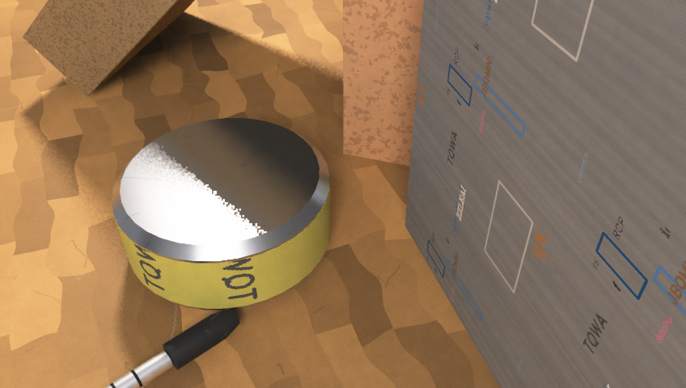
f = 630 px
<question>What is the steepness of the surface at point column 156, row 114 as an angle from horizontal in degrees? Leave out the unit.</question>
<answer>0</answer>
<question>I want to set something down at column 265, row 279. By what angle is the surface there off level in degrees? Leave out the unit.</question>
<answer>90</answer>
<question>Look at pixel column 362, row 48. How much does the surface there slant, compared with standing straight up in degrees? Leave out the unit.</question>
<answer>0</answer>
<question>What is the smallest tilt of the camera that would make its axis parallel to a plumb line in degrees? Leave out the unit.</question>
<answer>48</answer>
